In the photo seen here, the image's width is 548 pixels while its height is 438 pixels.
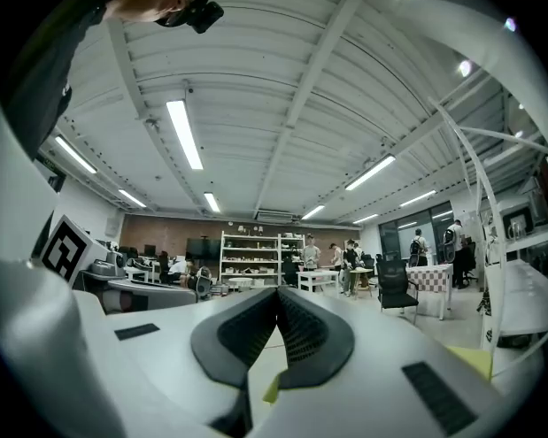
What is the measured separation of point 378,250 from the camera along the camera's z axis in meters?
4.02

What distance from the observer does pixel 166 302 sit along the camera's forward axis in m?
0.10

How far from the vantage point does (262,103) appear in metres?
1.39

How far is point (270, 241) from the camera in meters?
4.79

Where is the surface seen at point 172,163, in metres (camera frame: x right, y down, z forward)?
(-1.994, -1.098, 2.181)

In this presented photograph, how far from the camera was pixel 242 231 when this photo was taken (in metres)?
4.51

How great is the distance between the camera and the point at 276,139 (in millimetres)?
1951

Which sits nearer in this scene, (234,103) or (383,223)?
(234,103)

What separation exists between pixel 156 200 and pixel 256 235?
3644 millimetres

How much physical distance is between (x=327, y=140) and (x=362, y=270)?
2.97 meters

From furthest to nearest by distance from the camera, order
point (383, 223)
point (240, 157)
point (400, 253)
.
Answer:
point (383, 223)
point (400, 253)
point (240, 157)

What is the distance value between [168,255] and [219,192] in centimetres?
284.1

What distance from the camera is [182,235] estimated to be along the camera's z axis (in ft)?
13.48

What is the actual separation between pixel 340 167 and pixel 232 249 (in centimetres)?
394.8

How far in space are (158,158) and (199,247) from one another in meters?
2.98

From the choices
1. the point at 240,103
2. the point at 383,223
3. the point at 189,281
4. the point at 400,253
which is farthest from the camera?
the point at 383,223

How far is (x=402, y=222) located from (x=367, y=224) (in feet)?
4.43

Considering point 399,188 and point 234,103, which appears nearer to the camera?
point 234,103

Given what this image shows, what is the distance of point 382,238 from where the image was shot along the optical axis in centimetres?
430.0

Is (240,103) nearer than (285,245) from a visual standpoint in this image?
Yes

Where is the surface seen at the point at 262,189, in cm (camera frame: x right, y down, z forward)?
(-26.8, -67.9, 307.3)

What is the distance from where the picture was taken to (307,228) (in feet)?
17.19

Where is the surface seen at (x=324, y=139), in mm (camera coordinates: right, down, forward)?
(799, -1285, 1898)
